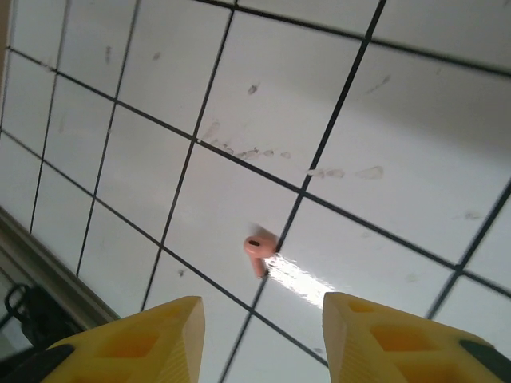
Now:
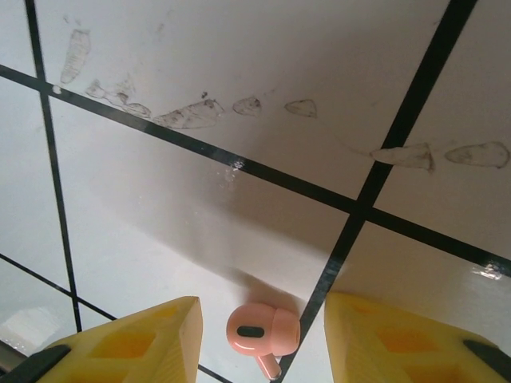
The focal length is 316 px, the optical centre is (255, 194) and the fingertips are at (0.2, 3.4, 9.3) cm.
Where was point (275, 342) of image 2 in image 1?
[264, 250]
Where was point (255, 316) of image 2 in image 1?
[257, 239]
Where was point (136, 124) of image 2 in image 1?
[227, 156]
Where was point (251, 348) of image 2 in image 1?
[252, 251]
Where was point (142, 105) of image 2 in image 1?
[231, 149]
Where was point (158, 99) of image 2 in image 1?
[238, 148]
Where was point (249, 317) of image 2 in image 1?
[255, 239]
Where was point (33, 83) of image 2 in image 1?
[190, 137]
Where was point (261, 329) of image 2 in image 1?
[258, 243]
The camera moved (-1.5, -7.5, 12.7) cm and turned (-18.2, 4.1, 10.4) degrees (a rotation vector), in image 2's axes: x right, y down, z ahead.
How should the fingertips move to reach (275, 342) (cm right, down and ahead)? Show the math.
Match in image 1: (264, 250)
Lens distortion: small
Without the rotation = (264, 250) rotated by (18.2, -4.1, -10.4) degrees = (242, 149)
Disparity in y = 149 - 342 = -193 px
Pixels from centre = 149 - 194 = -45 px
Depth = (focal length × move down - pixels from centre × move ahead) / disparity = (316 × (-7.5) - (-45) × 12.7) / (-193) = (-2370 - (-571.5)) / (-193) = -1798.5 / (-193) = 9.3 cm
Right of the camera = (x - centre x) × depth / focal length = (275 - 255) × 9.3 / 316 = 0.6 cm
Down from the camera = (y - centre y) × depth / focal length = (342 - 194) × 9.3 / 316 = 4.4 cm
From the fingertips = (right, down, depth) - fingertips = (0.6, 4.4, 9.3) - (0.2, 3.4, 9.3) = (0.4, 1.0, 0.0) cm
Is that point where the fingertips would close? yes
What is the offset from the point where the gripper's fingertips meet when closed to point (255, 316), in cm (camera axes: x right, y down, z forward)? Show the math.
Match in image 1: (257, 239)
Lens distortion: small
Without the rotation = (257, 239) rotated by (18.2, -4.1, -10.4) degrees = (233, 139)
Disparity in y = 139 - 316 = -177 px
Pixels from centre = 139 - 194 = -55 px
Depth = (focal length × move down - pixels from centre × move ahead) / disparity = (316 × (-7.5) - (-55) × 12.7) / (-177) = (-2370 - (-698.5)) / (-177) = -1671.5 / (-177) = 9.4 cm
Right of the camera = (x - centre x) × depth / focal length = (255 - 255) × 9.4 / 316 = 0.0 cm
Down from the camera = (y - centre y) × depth / focal length = (316 - 194) × 9.4 / 316 = 3.6 cm
From the fingertips = (right, down, depth) - fingertips = (0.0, 3.6, 9.4) - (0.2, 3.4, 9.3) = (-0.2, 0.2, 0.1) cm
Is that point where the fingertips would close? yes
